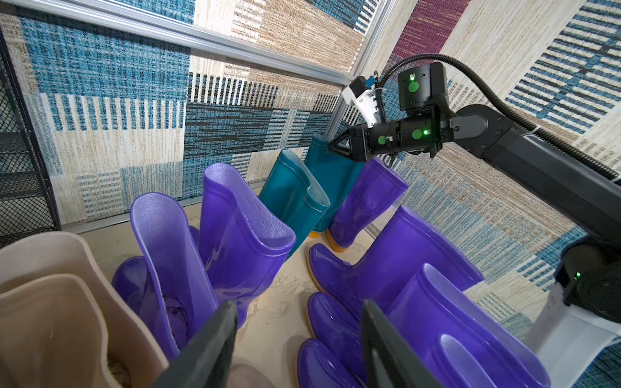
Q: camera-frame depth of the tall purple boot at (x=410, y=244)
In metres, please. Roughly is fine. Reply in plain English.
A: 0.43 m, roughly.
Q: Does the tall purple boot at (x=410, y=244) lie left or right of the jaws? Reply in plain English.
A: For the tall purple boot at (x=410, y=244), it's right.
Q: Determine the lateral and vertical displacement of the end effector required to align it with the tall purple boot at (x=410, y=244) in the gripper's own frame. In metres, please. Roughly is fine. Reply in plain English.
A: The gripper should go 0.22 m right and 0.20 m down.
